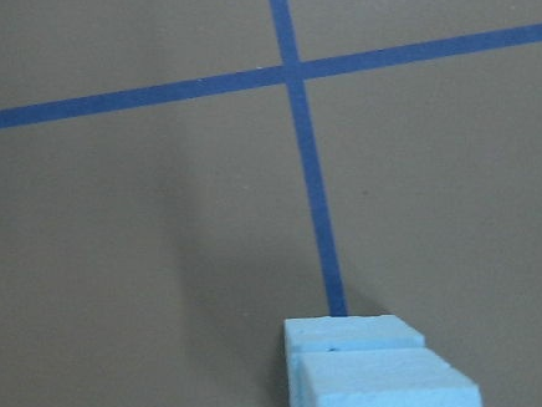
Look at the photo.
Q1. Tell me whether the point at (305, 377) is closer to the camera than the point at (106, 30).
A1. Yep.

Q2. Give me the depth of the point at (450, 341). A rough figure will do.
A2. Approximately 0.32 meters.

Q3. Give me the range from the camera to the point at (218, 137). A rough figure will do.
A3. Roughly 0.32 meters.

Q4. How far off is the point at (218, 137) from the point at (429, 96)? A rough figure will do.
A4. The distance is about 0.12 meters.

Q5. depth from camera for the point at (429, 96)
A rough figure will do.
A5. I'd estimate 0.32 meters.

Q6. distance camera the point at (327, 87)
A rough figure will do.
A6. Approximately 0.32 meters.

